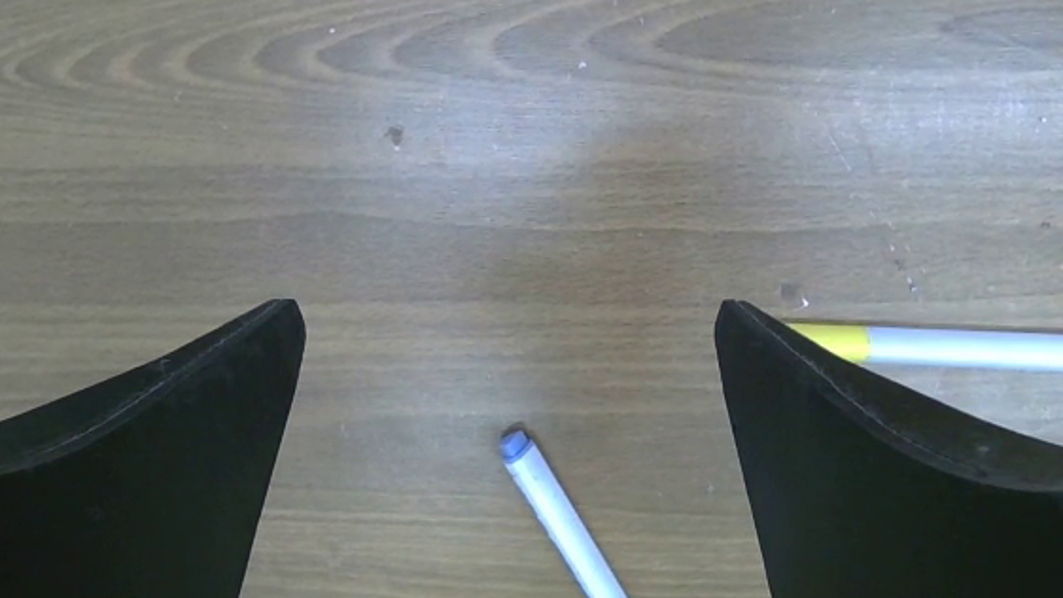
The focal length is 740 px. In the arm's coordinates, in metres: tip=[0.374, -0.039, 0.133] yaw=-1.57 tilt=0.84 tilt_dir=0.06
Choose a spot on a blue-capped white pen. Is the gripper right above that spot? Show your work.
Blue-capped white pen: pixel (526, 466)
Spot straight below the gripper: (542, 264)
Gap right in the picture ≈ -0.005 m
Gap up in the picture ≈ -0.072 m
Picture right, in the arm's axes = (cos(yaw), sin(yaw)) = (cos(-1.57), sin(-1.57)) = (0.001, -1.000)
Picture up, in the arm's axes = (-sin(yaw), cos(yaw)) = (1.000, 0.001)
Move = gap right × picture right + gap up × picture up = -0.005 × (0.001, -1.000) + (-0.072) × (1.000, 0.001) = (-0.072, 0.005) m
Goal = tip + move = (0.374, -0.039) + (-0.072, 0.005) = (0.302, -0.034) m
Distance to move = √((-0.072)² + 0.005²) = 0.072 m
Lined up (within 0.02 m)? 0.072 ≥ 0.02, so no
